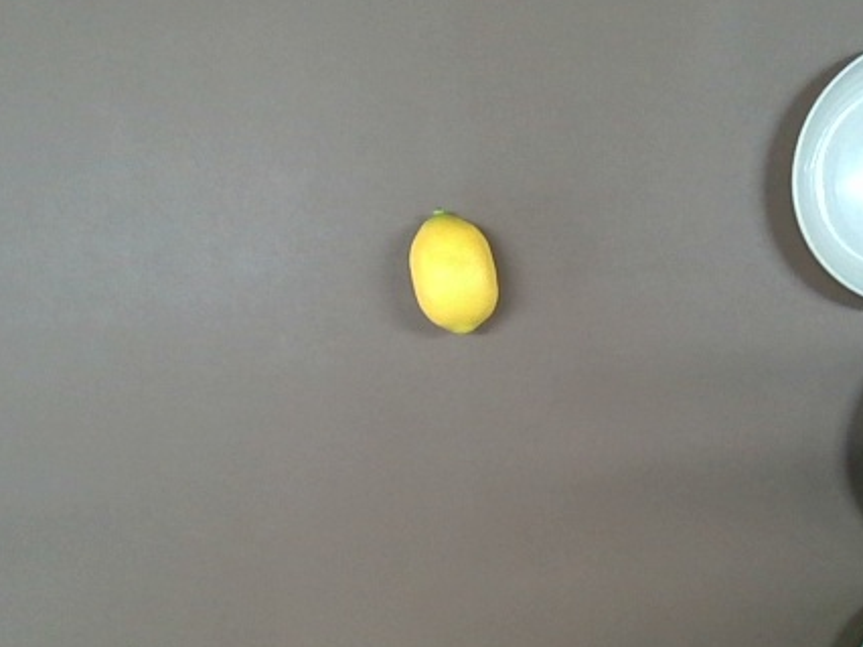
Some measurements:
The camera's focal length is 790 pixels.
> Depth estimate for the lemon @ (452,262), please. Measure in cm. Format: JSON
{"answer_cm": 55.7}
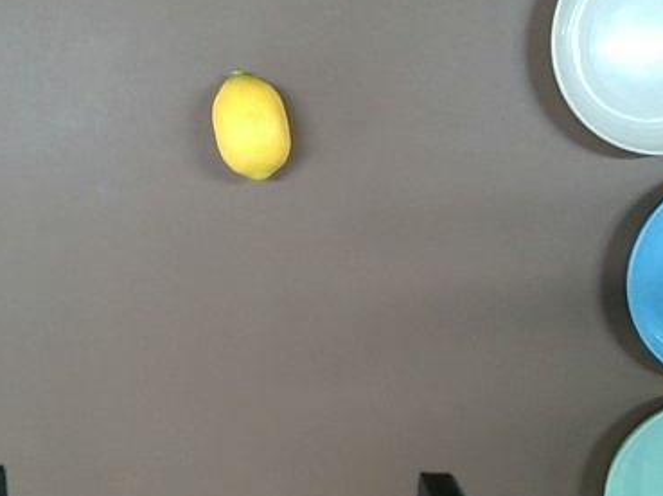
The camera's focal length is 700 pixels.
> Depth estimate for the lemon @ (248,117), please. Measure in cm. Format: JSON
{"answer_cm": 55.7}
